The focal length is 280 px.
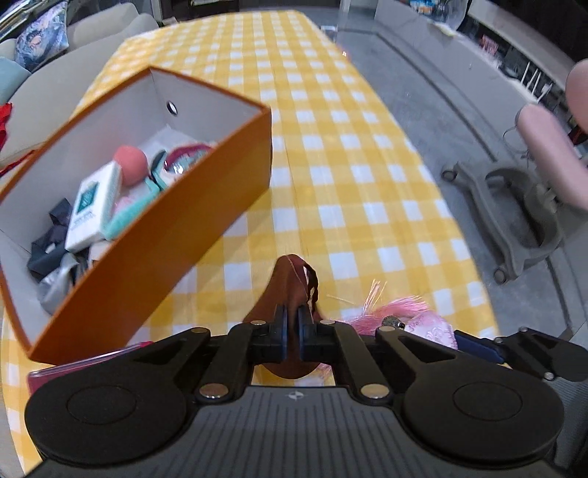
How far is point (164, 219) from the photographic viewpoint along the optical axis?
19.1 cm

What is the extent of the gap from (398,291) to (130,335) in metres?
0.286

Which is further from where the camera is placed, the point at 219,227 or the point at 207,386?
the point at 219,227

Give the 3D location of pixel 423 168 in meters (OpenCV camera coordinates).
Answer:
(0.192, -0.116, 0.368)

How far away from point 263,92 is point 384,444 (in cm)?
48.9

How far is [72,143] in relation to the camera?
9.36 inches

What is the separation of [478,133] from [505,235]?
72.6 cm

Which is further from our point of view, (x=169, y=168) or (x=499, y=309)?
(x=499, y=309)

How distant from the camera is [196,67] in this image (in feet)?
1.510

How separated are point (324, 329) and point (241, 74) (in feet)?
1.677

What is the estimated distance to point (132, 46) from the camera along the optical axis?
1.768 feet

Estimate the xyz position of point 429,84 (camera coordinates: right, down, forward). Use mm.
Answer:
(793, -953, 1268)

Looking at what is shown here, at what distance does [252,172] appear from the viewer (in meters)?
0.269

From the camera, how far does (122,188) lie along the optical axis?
30.8 cm

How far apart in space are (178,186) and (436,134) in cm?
120.8

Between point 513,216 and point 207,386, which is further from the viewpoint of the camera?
point 513,216

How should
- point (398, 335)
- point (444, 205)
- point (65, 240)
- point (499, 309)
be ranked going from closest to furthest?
1. point (398, 335)
2. point (65, 240)
3. point (444, 205)
4. point (499, 309)

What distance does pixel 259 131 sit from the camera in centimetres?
23.3

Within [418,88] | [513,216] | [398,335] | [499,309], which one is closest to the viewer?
[398,335]

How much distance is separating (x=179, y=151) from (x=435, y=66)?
1928 mm

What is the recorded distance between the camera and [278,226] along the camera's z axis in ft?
0.998

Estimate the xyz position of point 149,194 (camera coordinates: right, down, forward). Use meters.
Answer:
(-0.159, -0.057, 0.267)

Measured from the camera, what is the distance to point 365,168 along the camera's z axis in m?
0.354
